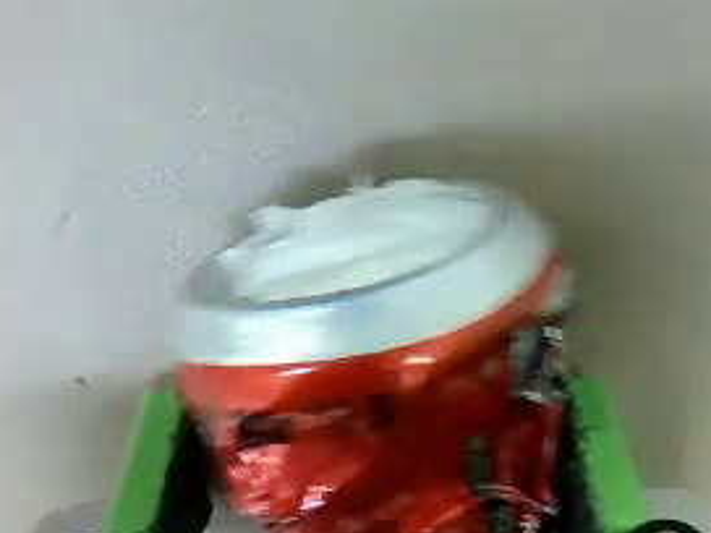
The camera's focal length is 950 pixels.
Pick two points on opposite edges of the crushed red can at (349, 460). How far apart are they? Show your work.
True size ~ 4.5 cm
Opposite edges: (216, 455), (551, 470)
Apparent size = sqrt((551 - 216)**2 + (470 - 455)**2) = 335 px
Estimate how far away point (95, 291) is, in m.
0.154
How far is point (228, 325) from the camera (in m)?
0.118
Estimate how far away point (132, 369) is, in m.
0.156
